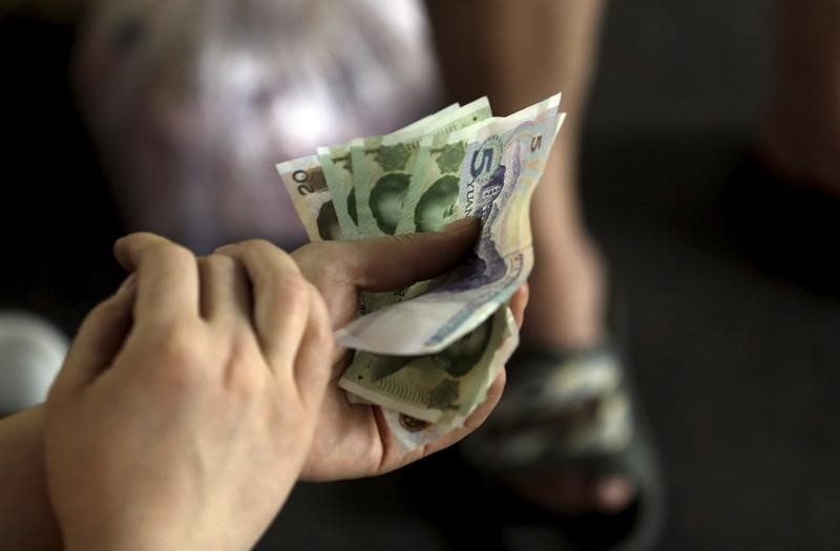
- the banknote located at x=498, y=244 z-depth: 20.6 inches.
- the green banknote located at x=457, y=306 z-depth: 19.8 inches.
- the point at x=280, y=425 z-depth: 18.6 inches.
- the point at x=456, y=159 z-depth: 20.8 inches.
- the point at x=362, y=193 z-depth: 21.5 inches.
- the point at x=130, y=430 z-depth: 17.7 inches.
